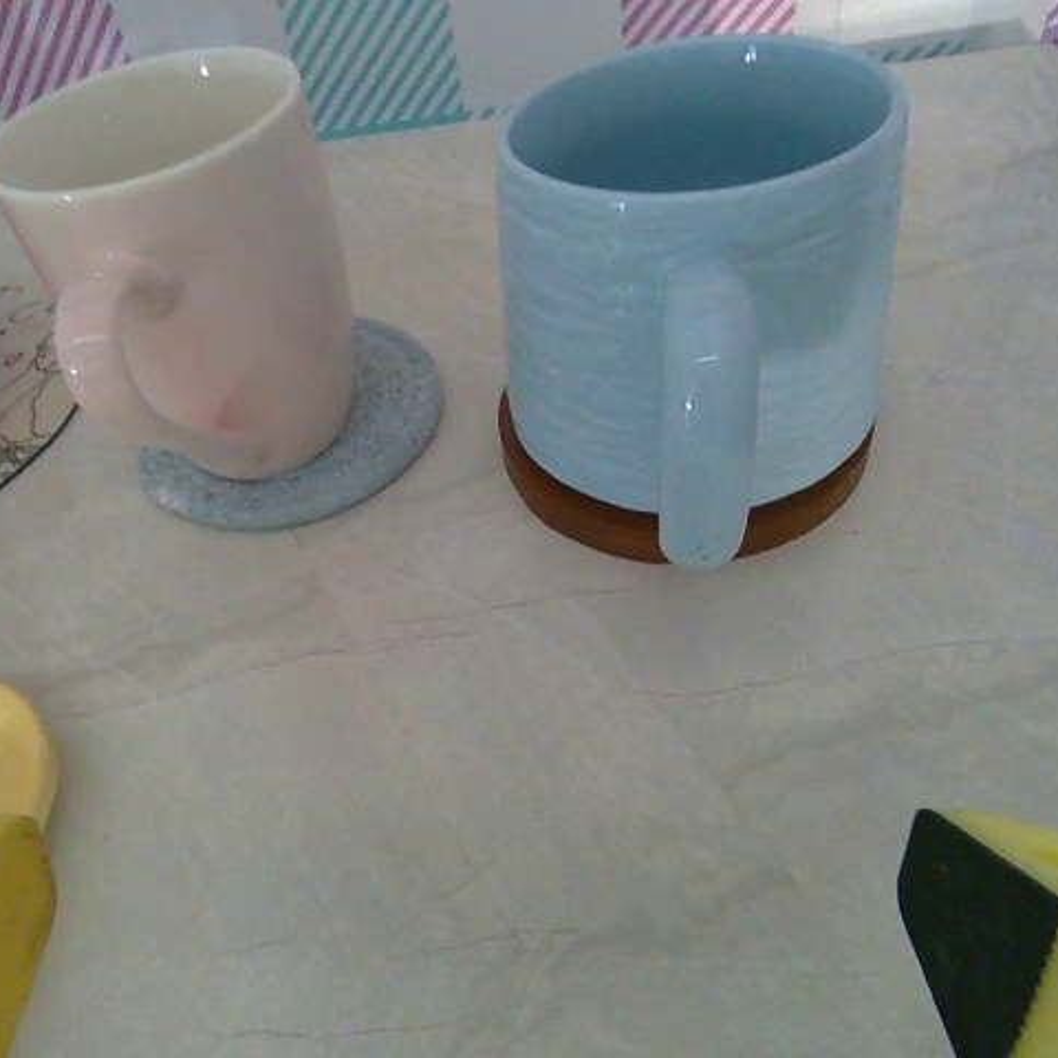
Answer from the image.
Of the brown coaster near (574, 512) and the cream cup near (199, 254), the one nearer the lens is the cream cup.
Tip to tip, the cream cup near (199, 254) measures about 0.12 metres.
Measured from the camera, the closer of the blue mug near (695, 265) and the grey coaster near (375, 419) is the blue mug.
